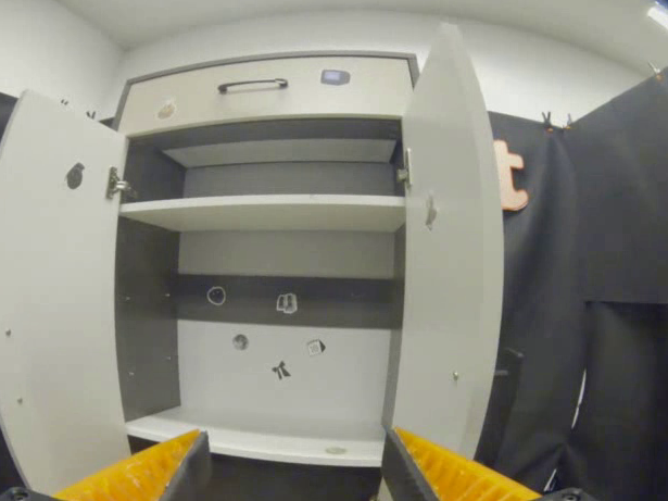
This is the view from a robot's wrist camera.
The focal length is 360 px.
How much more remote from the camera is the spot at (26, 360) than the spot at (493, 257)?
Answer:
4.5 cm
How much more remote from the camera is the spot at (189, 336) than the dark handle at (255, 85)?
Answer:
15.3 cm
How much more remote from the camera is the spot at (133, 352) than the spot at (110, 355)?
Answer:
4.4 cm
Say the depth of the spot at (117, 340).
Answer:
28.8 cm
What's the distance from my viewpoint to the spot at (134, 203)?
Answer:
28.9 cm
How far from the spot at (134, 203) is the dark handle at (255, 85)?
Answer:
17.0 cm
Now find how far the spot at (493, 257) is from the spot at (117, 340).
Answer:
33.7 cm
